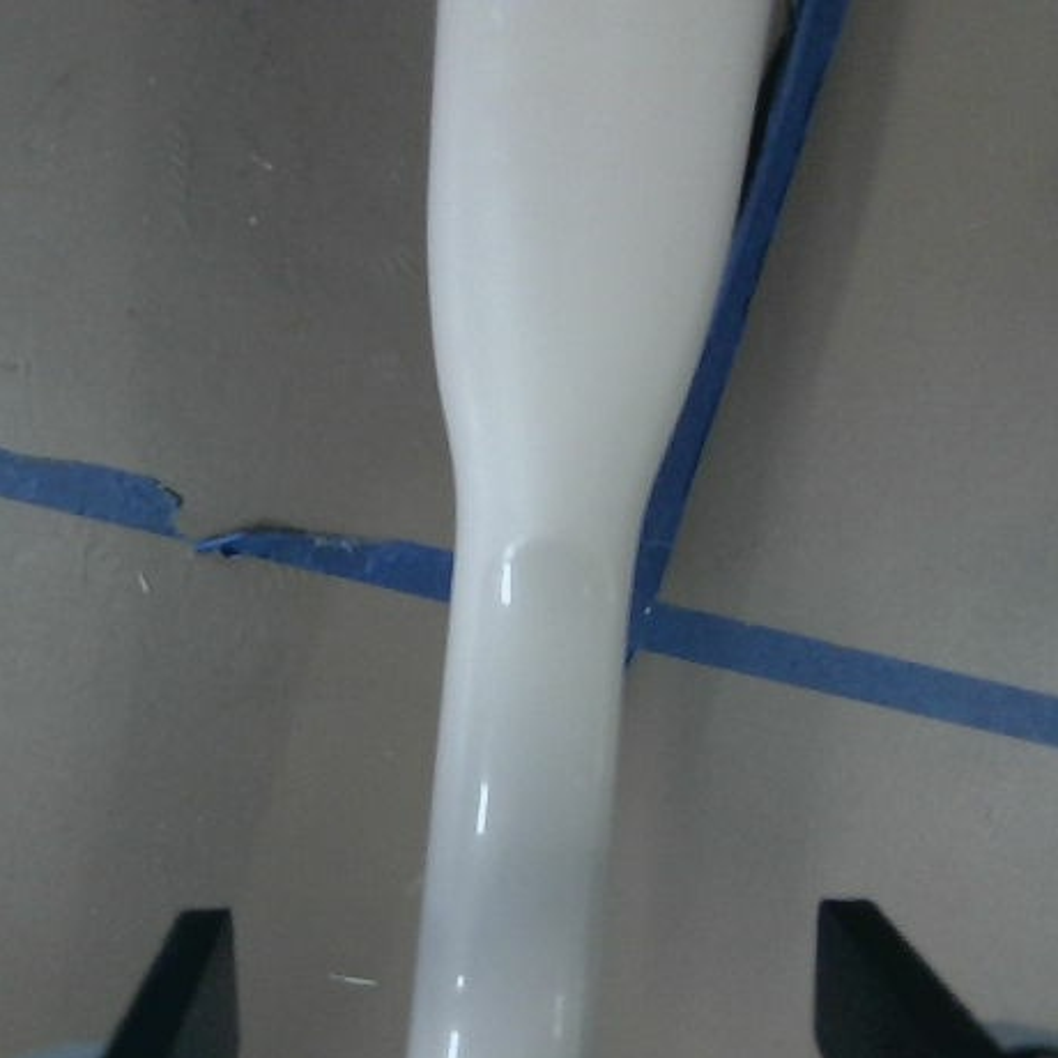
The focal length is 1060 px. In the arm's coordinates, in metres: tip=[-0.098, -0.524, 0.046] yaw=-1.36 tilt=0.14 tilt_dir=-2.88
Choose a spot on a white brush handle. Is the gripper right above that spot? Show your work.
White brush handle: pixel (587, 116)
Where the gripper would land: (522, 944)
Offset right in the picture ≈ 0.006 m
Offset up in the picture ≈ 0.114 m
Picture right, in the arm's axes = (cos(yaw), sin(yaw)) = (cos(-1.36), sin(-1.36)) = (0.209, -0.978)
Picture up, in the arm's axes = (-sin(yaw), cos(yaw)) = (0.978, 0.209)
Move = offset right × picture right + offset up × picture up = 0.006 × (0.209, -0.978) + 0.114 × (0.978, 0.209) = (0.113, 0.018) m
Target = tip + move = (-0.098, -0.524) + (0.113, 0.018) = (0.015, -0.506) m
Length of the move = √(0.113² + 0.018²) = 0.114 m
Lined up (within 0.02 m)? 0.114 ≥ 0.02, so no
